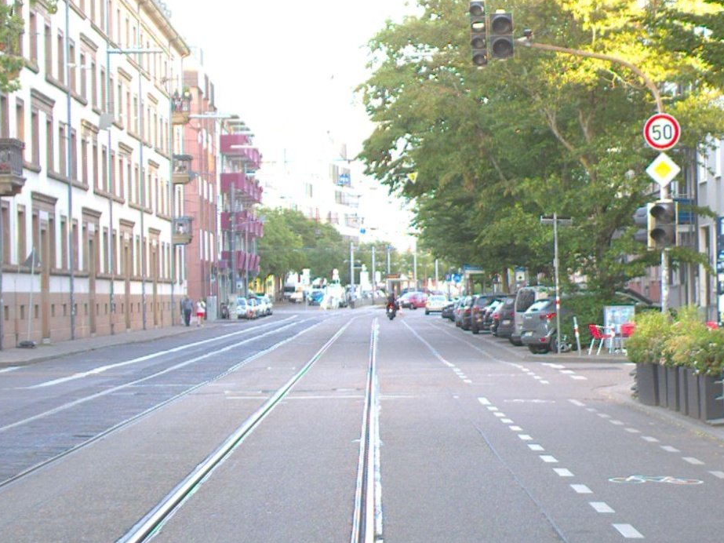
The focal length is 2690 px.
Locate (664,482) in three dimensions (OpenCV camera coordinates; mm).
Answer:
(2509, 1735, 22173)

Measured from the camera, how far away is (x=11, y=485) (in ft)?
73.9

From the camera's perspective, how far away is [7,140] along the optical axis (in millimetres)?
73158

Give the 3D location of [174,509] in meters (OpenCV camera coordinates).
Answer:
(-1.36, 1.71, 19.43)

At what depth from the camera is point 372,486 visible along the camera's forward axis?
21547 mm

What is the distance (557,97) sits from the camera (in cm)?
6750

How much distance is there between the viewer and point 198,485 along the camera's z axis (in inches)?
865

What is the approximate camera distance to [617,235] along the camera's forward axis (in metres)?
67.3

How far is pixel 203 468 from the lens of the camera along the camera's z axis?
24155mm

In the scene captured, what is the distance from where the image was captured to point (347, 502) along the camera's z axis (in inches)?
784

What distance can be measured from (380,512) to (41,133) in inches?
2447

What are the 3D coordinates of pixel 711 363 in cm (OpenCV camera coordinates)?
(460, 121, 3524)

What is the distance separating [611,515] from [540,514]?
503mm

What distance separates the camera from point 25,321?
251ft
